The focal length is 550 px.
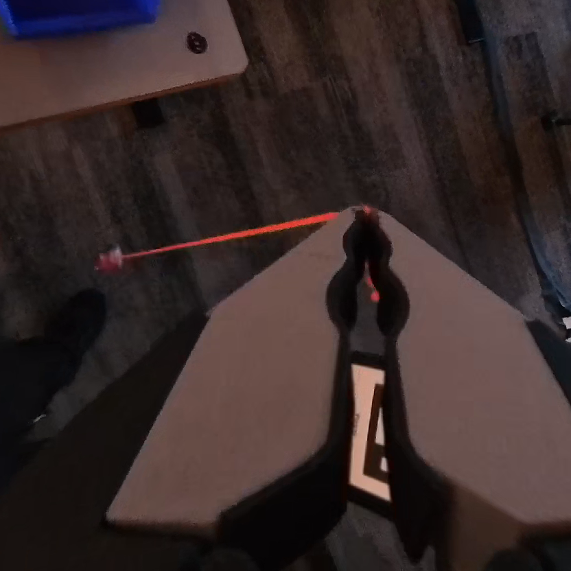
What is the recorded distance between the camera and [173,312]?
1.731 metres

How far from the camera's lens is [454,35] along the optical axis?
1954mm

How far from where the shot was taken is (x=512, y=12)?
2016mm

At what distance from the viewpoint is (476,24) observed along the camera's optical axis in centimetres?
193.9

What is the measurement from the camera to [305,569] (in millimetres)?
1873

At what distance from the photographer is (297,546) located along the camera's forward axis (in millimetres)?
77

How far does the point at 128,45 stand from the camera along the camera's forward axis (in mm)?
939

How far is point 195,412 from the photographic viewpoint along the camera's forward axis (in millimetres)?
81

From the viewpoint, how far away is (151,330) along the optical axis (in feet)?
5.636

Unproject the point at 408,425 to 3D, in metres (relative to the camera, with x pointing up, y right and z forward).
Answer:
(-0.019, 0.017, 0.075)
